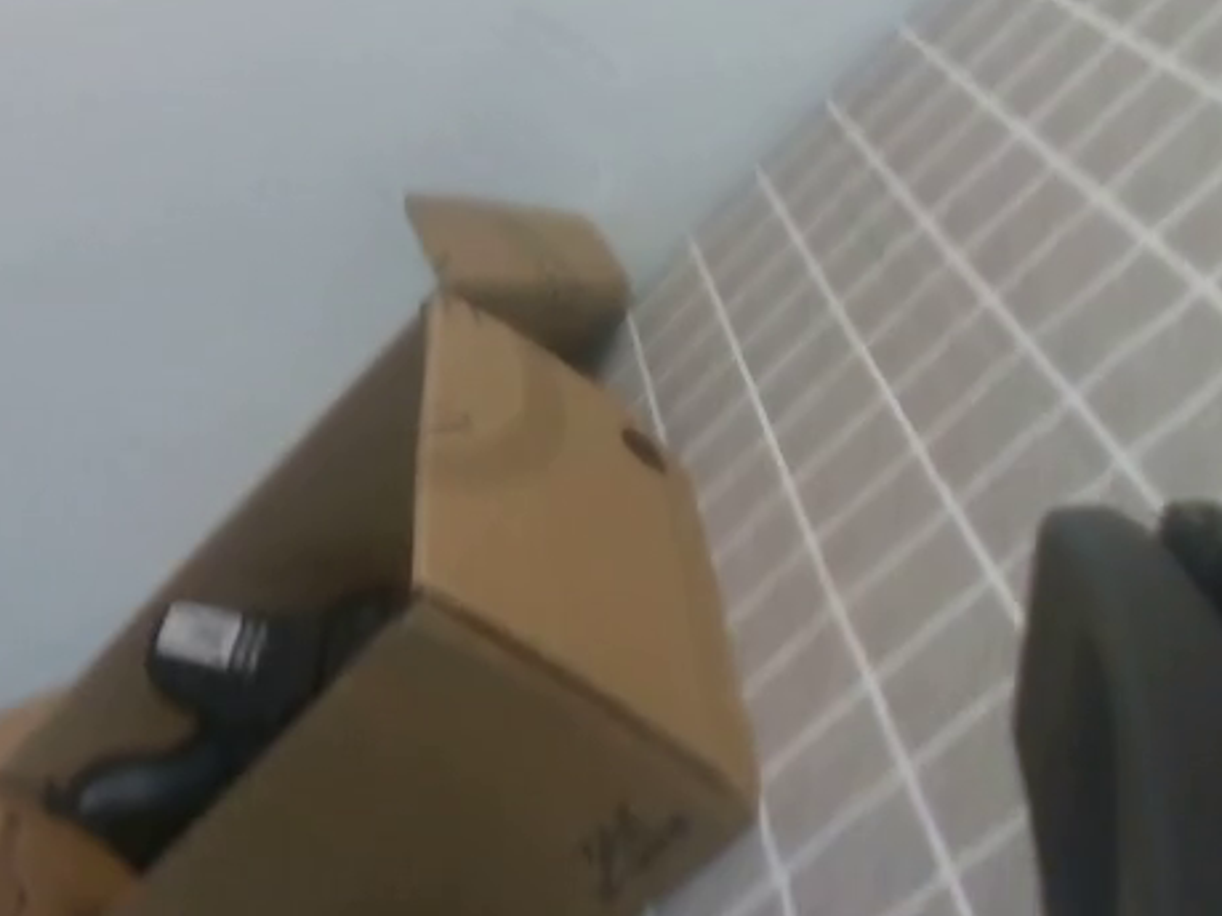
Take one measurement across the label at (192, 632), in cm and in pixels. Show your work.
Actual size ≈ 2.9 cm
Edge pixels: (162, 626), (237, 642)
Size in pixels = √((237 - 162)² + (642 - 626)²) = 77 px
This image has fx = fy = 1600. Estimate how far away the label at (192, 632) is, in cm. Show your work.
Depth = focal length · actual size / size in pixels = 1600 · 2.9 / 77 = 60.3 cm
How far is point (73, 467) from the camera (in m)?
0.837
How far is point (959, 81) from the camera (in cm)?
66.3
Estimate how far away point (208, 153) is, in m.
0.771
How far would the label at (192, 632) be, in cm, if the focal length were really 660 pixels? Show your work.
Depth = focal length · actual size / size in pixels = 660 · 2.9 / 77 = 24.9 cm
